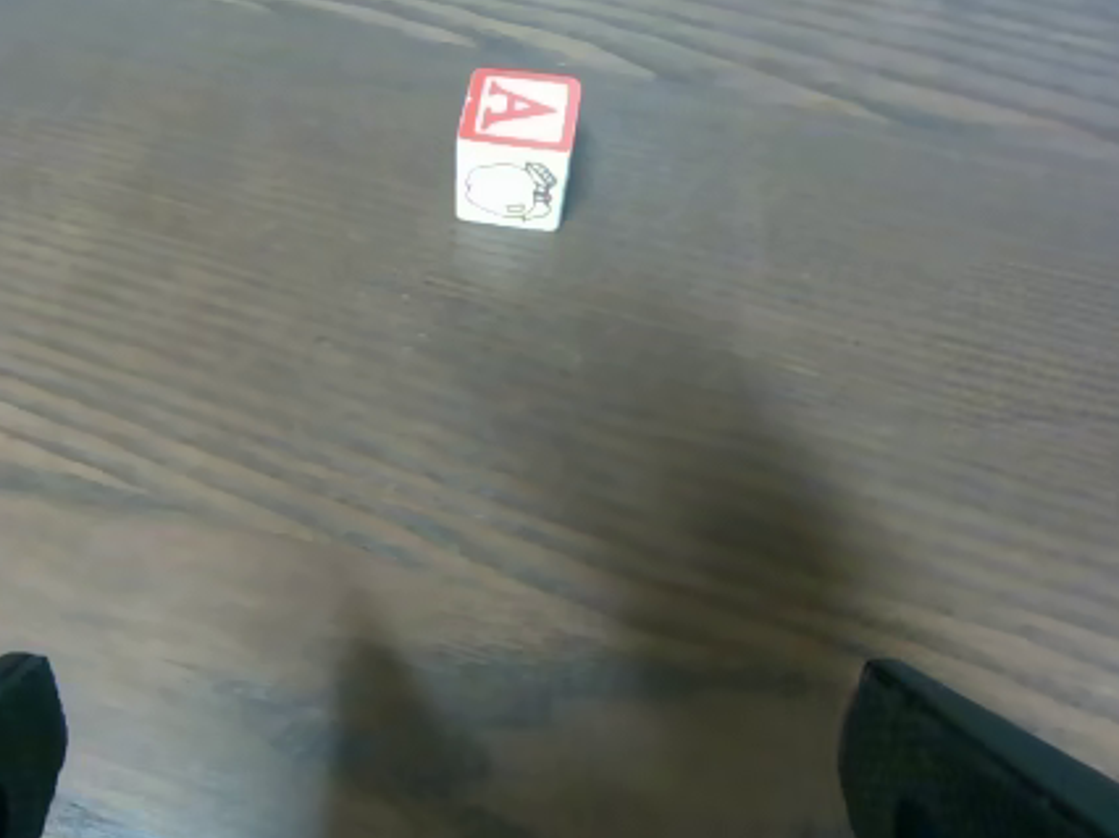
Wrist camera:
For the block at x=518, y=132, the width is 30 millimetres.
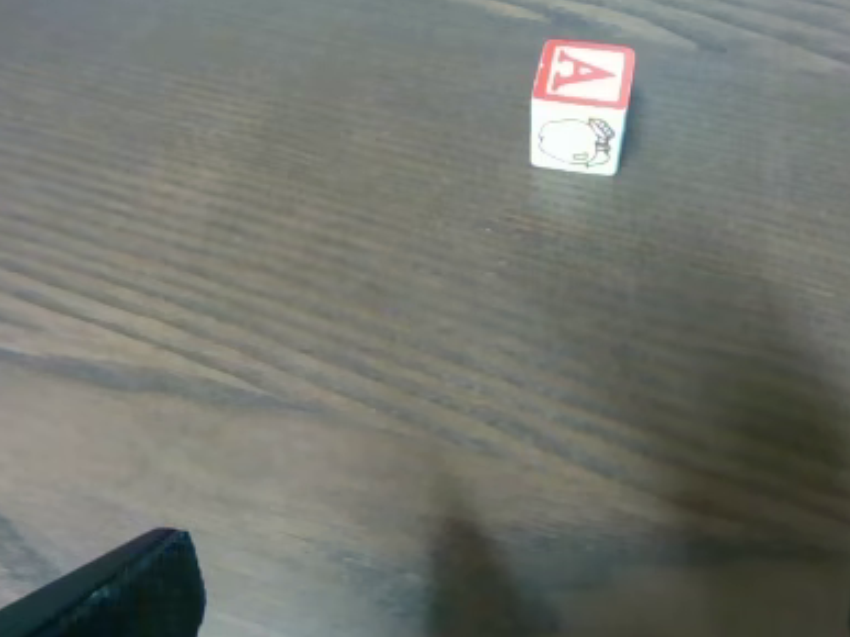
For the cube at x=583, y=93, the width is 30 millimetres.
